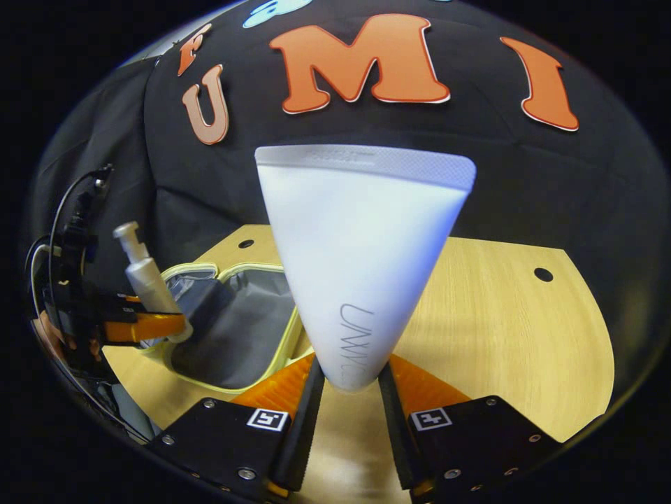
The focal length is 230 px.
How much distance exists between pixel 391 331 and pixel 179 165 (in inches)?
36.96

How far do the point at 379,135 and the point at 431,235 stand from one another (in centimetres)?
45.6

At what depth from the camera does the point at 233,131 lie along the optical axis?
1.638 feet

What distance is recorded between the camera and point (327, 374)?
11.5 centimetres

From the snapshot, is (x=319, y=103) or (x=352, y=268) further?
(x=319, y=103)

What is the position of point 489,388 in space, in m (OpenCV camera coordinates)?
(0.214, 0.217, 0.199)

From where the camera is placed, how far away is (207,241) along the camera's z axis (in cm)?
84.0

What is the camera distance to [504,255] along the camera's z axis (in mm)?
432

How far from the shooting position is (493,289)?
36.0cm

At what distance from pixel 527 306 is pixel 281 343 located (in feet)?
1.45

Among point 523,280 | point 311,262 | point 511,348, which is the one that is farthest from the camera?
point 523,280

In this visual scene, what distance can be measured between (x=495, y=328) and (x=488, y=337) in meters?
0.03

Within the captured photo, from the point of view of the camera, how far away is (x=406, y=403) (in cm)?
7.7

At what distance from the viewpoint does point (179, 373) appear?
248mm

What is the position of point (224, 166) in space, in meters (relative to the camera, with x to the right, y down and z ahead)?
(-0.354, -0.309, 0.600)

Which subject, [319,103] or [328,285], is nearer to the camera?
[328,285]

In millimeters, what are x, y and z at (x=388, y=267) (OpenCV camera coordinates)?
(14, 4, 57)

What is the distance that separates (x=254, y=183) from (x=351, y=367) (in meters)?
0.65

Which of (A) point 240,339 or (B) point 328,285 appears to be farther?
(A) point 240,339

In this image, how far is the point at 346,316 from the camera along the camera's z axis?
0.234ft

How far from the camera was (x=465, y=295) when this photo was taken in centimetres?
36.6

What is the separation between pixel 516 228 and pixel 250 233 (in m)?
0.81

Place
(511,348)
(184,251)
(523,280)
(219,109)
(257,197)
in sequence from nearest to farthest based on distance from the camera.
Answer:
(511,348)
(523,280)
(219,109)
(257,197)
(184,251)
